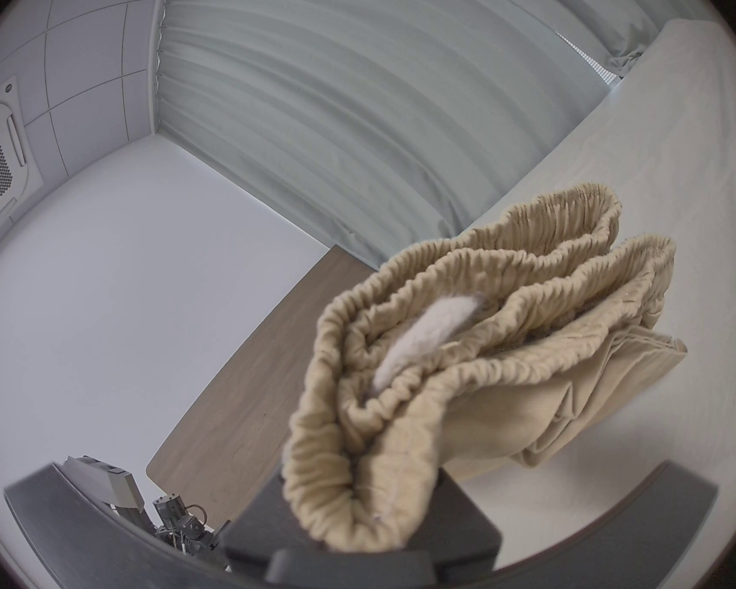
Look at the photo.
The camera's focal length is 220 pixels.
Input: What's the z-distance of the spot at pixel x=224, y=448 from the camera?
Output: Roughly 64 centimetres.
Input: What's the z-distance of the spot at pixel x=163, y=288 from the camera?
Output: Roughly 84 centimetres.
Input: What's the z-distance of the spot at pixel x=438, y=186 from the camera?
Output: Roughly 94 centimetres.
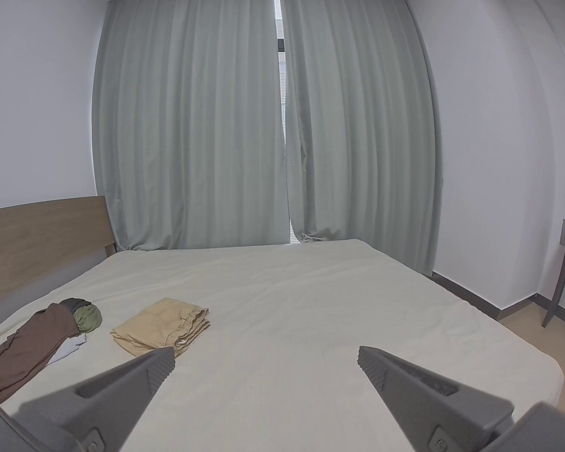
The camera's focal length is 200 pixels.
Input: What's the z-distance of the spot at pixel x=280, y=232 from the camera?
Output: Roughly 149 centimetres.
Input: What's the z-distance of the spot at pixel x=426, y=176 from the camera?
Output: Roughly 147 centimetres.
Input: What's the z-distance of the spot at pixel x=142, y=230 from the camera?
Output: Roughly 133 centimetres.
